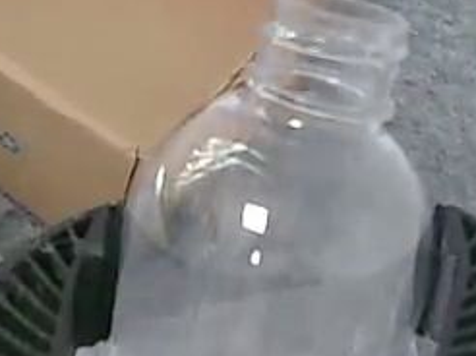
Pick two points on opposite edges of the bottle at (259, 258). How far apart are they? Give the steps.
True size ≈ 4.0 cm
Edges: (123, 247), (413, 271)
Size in pixels = √((413 − 123)² + (271 − 247)²) = 291 px
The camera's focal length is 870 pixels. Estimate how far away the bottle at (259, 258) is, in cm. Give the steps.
Distance = focal length × true size ÷ size in pixels = 870 × 4.0 ÷ 291 = 12.0 cm
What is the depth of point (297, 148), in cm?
12.4
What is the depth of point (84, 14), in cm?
32.7
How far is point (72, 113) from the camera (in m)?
0.222
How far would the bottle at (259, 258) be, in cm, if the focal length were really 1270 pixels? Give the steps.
Distance = focal length × true size ÷ size in pixels = 1270 × 4.0 ÷ 291 = 17.5 cm
